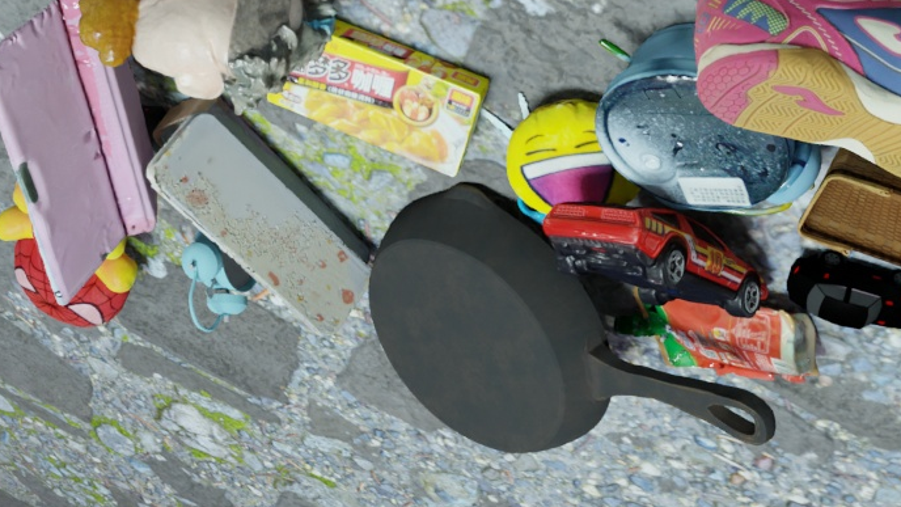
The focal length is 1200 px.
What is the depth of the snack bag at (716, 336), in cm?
90.4
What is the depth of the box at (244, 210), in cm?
101.6
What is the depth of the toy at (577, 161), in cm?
81.1
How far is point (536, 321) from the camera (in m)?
0.889
